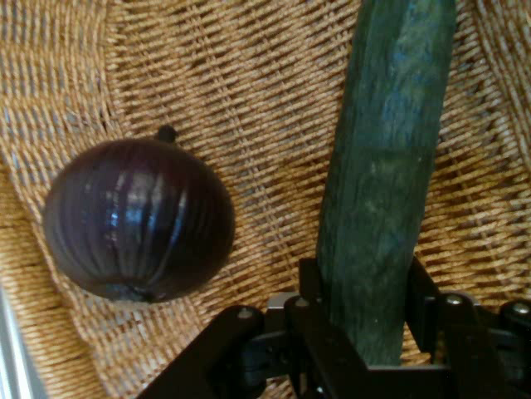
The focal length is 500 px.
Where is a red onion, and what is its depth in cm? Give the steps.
Pixel: (139, 218)
Endpoints: (47, 245), (229, 196)
Size in the image = sqrt((229 - 47)^2 + (245 - 196)^2) = 188 px
Physical size: about 7.6 cm
Depth = focal length * physical size / size in the image = 500 * 7.6 / 188 = 20.2 cm
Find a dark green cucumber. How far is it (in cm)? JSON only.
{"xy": [386, 166], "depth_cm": 17.6}
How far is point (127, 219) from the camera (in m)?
0.191
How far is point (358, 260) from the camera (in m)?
0.175
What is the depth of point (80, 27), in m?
0.250
